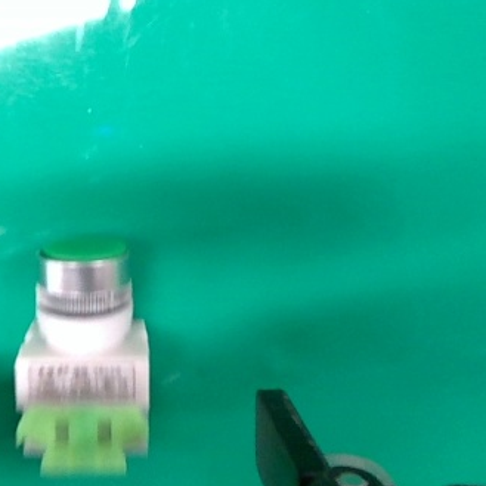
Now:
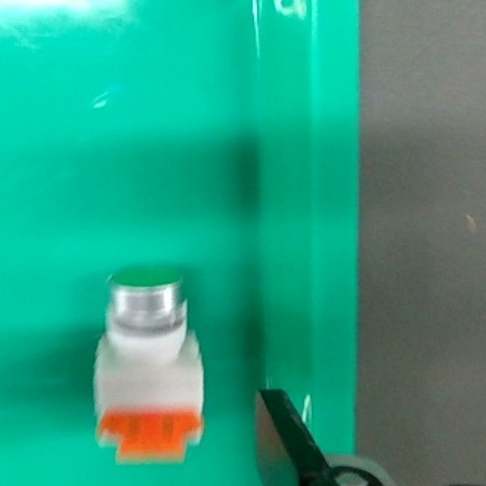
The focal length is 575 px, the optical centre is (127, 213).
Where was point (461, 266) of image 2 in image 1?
out of view
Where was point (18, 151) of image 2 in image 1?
[307, 90]
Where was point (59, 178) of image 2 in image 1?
[356, 118]
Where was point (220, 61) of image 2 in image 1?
out of view
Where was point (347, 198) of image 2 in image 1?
out of view
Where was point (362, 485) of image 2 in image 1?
on the gripper
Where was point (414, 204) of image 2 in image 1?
out of view
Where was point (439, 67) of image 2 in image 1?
out of view
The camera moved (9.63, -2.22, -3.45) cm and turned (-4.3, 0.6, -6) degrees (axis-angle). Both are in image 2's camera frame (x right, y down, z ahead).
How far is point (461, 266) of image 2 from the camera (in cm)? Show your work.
Match in image 1: out of view, so can't triangulate
Estimated depth ~ 21.8 cm
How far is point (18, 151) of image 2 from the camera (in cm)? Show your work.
Match in image 1: (307, 90)
Lens distortion: small
With the camera's turn undone = (307, 90) rotated by (4.3, -0.6, 6) degrees = (318, 64)
Parallax in x = 318 - 18 = 300 px
Pixels from centre = 318 - 127 = 191 px
Depth = (focal length * move right - pixels from centre * move ahead) / parallax = (575 * 9.63 - 191 * (-3.45)) / 300 = (5537.25 - (-658.95)) / 300 = 6196.2 / 300 = 20.7 cm
